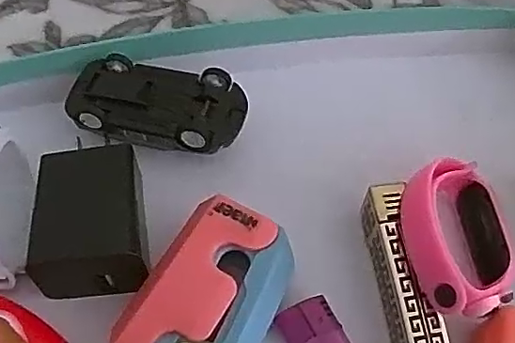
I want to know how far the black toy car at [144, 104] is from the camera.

About 22.7cm.

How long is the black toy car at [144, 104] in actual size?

I'd guess 7.4cm.

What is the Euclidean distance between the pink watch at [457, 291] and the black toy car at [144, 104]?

I get 13.7cm.

